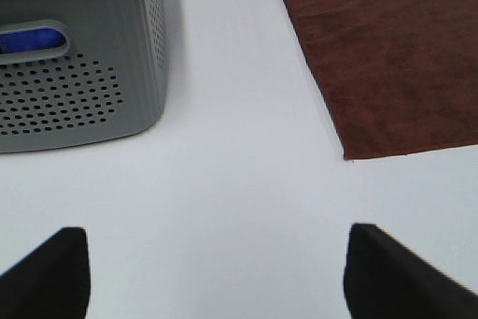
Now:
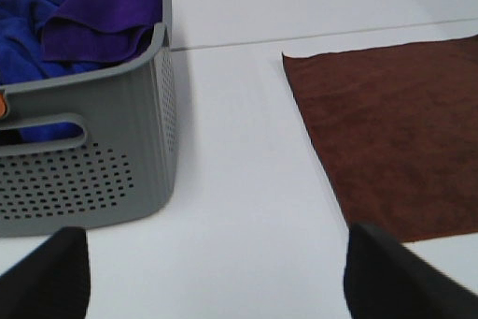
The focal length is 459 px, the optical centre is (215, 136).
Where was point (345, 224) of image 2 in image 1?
[338, 139]
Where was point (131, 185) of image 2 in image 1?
[119, 100]
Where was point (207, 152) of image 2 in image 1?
[199, 73]
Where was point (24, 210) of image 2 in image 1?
[10, 125]
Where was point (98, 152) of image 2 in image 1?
[83, 64]
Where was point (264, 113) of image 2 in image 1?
[258, 33]
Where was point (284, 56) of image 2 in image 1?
out of view
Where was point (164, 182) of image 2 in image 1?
[154, 100]
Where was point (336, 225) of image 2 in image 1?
[329, 142]
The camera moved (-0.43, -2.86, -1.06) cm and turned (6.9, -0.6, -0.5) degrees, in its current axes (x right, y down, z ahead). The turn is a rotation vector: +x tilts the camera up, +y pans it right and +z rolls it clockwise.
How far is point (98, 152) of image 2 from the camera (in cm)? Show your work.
In image 1: (83, 64)
Lens distortion: small
Corrected for the turn = (83, 64) rotated by (-6.9, 0.6, 0.5) degrees = (90, 119)
Disparity in y = 119 - 152 = -33 px
Pixels from centre = 119 - 136 = -17 px
Depth = (focal length · move down - pixels from centre · move ahead) / disparity = (459 · (-2.86) - (-17) · (-1.06)) / (-33) = (-1312.74 - 18.02) / (-33) = -1330.76 / (-33) = 40.3 cm
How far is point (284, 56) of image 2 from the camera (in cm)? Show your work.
In image 1: out of view, so can't triangulate
Depth ≈ 69.6 cm
